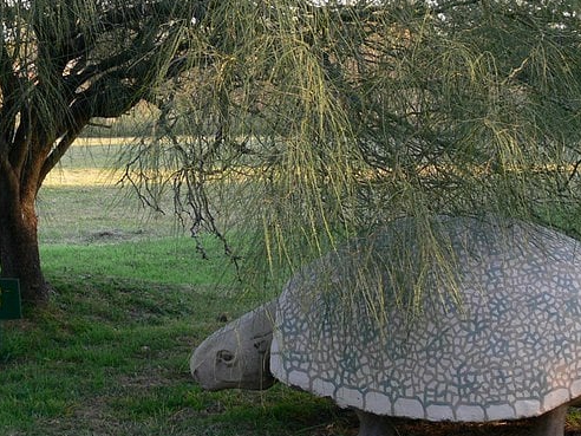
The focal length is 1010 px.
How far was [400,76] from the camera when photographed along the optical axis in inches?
197

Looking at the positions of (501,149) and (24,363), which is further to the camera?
(24,363)

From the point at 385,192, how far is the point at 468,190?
46 centimetres

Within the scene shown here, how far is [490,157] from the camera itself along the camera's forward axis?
15.9ft

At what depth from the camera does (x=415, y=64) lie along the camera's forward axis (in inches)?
198

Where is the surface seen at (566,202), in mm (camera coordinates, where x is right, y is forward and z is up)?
(1533, 5543, 86)

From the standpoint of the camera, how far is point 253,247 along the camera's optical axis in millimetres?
4888

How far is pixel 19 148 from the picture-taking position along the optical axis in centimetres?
786

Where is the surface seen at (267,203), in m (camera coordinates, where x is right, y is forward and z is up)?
(-0.10, 4.53, 0.06)

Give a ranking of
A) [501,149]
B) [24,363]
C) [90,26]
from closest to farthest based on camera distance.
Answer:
[501,149] < [90,26] < [24,363]

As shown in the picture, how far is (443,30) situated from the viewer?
17.7 ft

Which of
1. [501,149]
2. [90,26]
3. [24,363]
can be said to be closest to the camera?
[501,149]

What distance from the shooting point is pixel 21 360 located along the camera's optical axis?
7.53m

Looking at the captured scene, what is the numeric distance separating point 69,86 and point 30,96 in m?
0.48

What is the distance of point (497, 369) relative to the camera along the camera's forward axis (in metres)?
4.96

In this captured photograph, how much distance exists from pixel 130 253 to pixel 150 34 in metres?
7.58

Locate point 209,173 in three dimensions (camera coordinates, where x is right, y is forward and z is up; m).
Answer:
(-0.40, 5.03, 0.22)

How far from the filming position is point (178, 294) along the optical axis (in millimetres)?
10049

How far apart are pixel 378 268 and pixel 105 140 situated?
409 cm

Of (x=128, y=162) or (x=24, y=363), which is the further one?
(x=24, y=363)

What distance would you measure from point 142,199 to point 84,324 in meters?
3.66

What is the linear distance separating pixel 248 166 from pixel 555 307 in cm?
171

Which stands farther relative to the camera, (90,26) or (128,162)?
(90,26)
